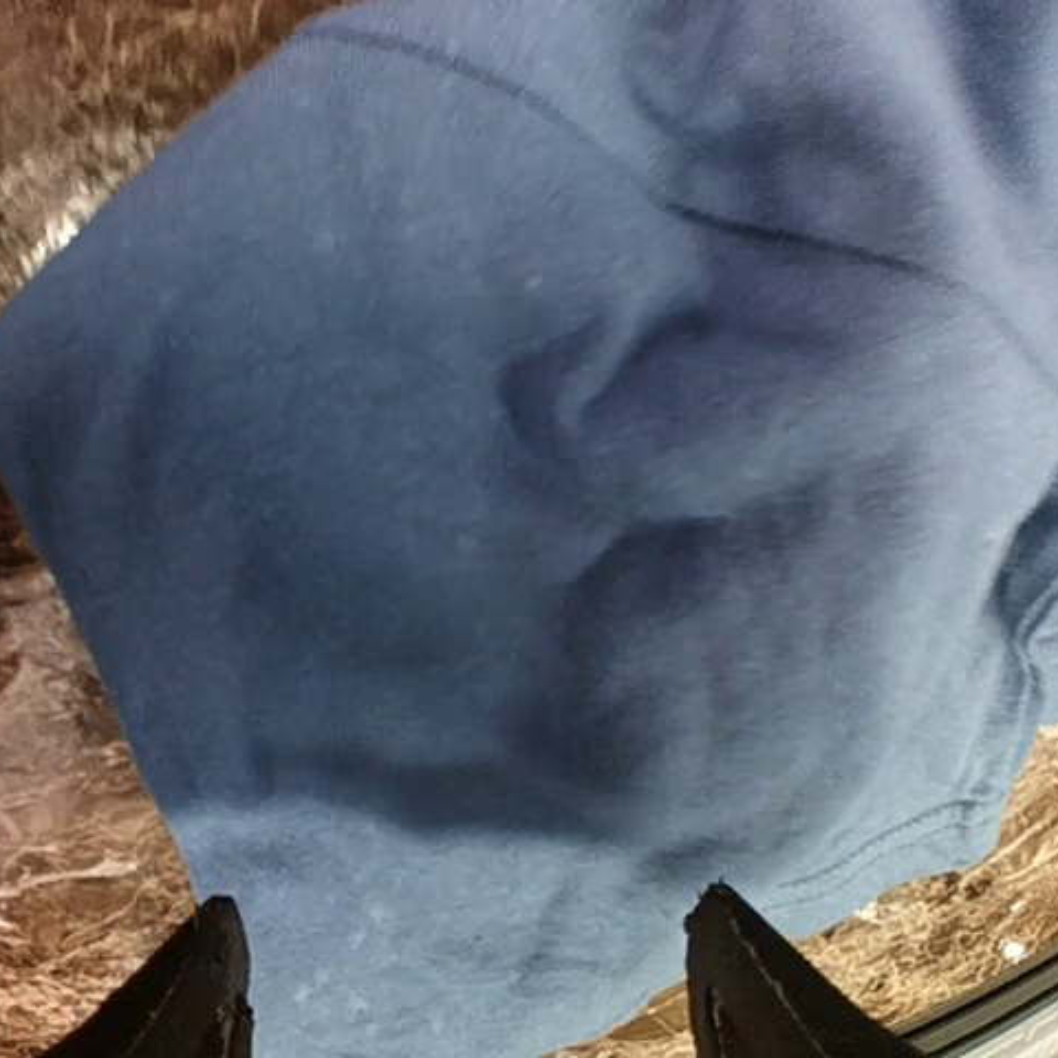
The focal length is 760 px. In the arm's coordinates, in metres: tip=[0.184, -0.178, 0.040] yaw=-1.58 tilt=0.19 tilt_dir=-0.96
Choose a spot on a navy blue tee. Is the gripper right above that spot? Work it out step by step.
Navy blue tee: at (587, 457)
Going straight down, the gripper lands at: (445, 819)
Offset right in the image ~ 0.019 m
Offset up in the image ~ 0.059 m
Image right, in the arm's axes = (cos(yaw), sin(yaw)) = (cos(-1.58), sin(-1.58)) = (-0.009, -1.000)
Image up, in the arm's axes = (-sin(yaw), cos(yaw)) = (1.000, -0.009)
Move = offset right * image right + offset up * image up = 0.019 * (-0.009, -1.000) + 0.059 * (1.000, -0.009) = (0.059, -0.020) m
Target = tip + move = (0.184, -0.178) + (0.059, -0.020) = (0.243, -0.198) m
Length of the move = sqrt(0.059**2 + (-0.020)**2) = 0.062 m
Lined up (within 0.02 m)? 0.062 >= 0.02, so no
